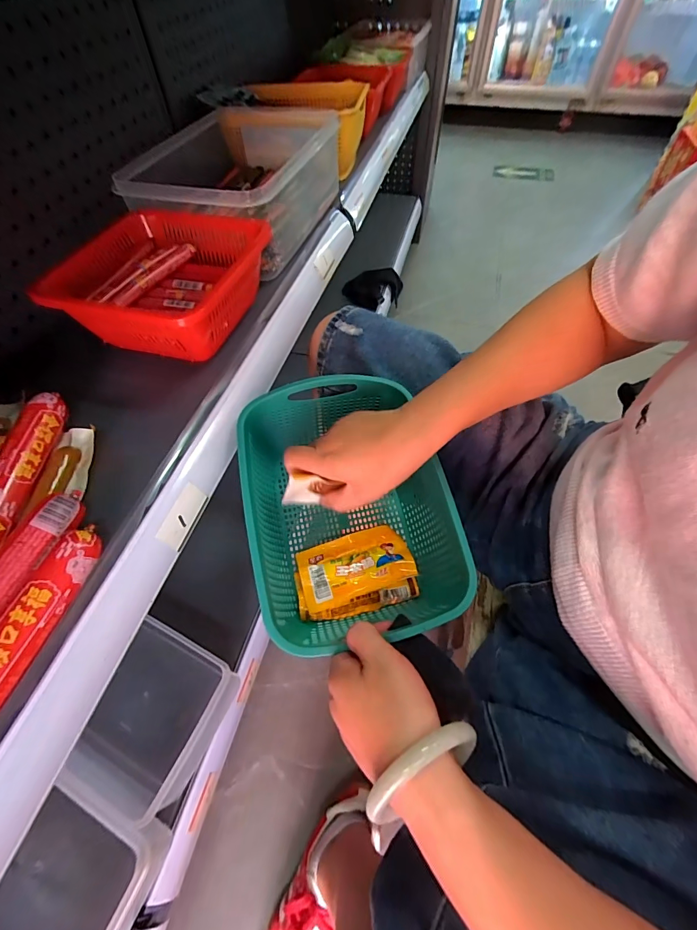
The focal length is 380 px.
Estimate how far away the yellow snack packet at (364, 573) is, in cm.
38.8
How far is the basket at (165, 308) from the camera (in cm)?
40.4
